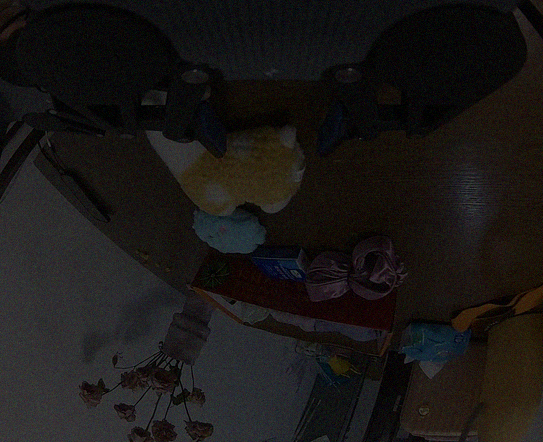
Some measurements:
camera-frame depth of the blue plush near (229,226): 27.8cm
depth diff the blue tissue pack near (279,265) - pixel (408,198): 13.0cm
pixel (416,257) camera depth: 25.9cm
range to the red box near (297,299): 34.7cm
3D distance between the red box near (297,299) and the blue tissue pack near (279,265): 6.1cm
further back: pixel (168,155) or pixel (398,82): Pixel (168,155)
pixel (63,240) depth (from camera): 58.7cm
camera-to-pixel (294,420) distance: 223.2cm
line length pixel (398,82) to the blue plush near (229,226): 23.9cm
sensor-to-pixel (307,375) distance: 238.6cm
